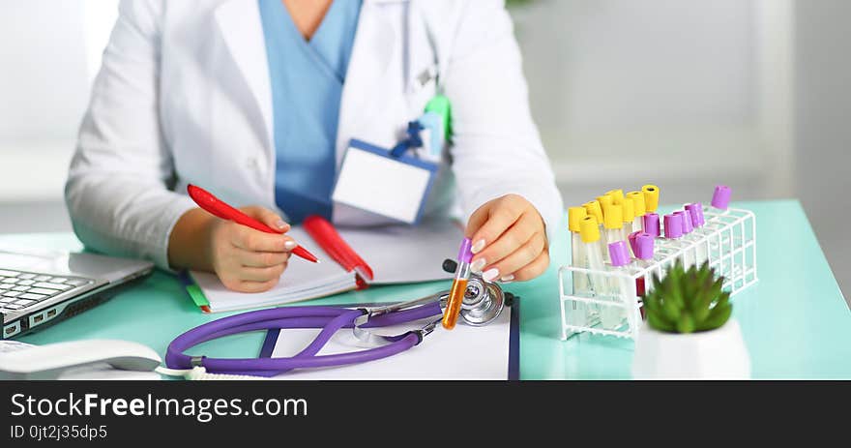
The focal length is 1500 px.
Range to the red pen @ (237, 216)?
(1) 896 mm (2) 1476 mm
2
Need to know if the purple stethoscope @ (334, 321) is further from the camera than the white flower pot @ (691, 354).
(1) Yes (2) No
1
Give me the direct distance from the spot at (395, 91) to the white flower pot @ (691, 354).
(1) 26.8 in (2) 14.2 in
1
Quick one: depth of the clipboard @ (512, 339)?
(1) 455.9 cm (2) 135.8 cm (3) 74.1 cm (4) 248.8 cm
2
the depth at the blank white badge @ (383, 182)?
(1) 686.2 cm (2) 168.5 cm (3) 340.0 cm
2
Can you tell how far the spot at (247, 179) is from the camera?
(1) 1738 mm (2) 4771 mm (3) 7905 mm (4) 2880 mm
1
